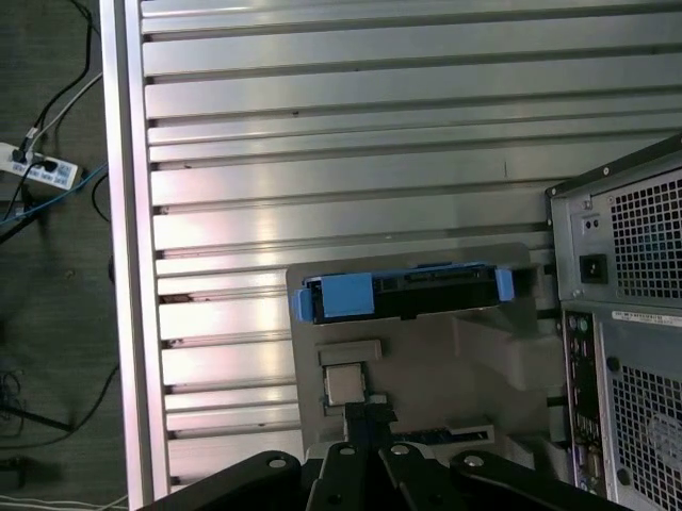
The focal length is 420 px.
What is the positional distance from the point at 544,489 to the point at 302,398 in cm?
29.1

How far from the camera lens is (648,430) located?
278 mm

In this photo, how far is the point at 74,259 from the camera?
1.205m

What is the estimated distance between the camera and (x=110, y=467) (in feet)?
3.883

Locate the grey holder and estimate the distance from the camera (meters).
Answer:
(426, 362), 0.370 meters

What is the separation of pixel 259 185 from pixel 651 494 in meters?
0.376

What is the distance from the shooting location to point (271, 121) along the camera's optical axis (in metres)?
0.386

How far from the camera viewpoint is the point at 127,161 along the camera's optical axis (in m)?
0.380

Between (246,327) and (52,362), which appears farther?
(52,362)

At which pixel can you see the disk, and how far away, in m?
(426, 300), 0.224 m

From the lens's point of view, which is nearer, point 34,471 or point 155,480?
point 155,480

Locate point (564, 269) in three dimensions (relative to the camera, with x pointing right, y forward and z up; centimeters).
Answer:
(20.0, 37.2, -0.8)

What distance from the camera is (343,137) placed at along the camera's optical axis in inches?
15.19

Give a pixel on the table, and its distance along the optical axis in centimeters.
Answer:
(321,129), 38.7 centimeters

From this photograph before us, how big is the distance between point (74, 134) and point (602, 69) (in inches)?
52.53

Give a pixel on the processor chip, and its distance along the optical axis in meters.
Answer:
[343,383], 0.358 meters

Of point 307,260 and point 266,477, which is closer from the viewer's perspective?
point 266,477

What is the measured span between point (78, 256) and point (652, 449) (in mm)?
1341

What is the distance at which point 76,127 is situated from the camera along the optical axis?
1.229 metres

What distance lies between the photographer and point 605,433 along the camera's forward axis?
1.046 feet

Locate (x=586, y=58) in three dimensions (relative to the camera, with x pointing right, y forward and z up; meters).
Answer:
(0.234, 0.395, 0.191)
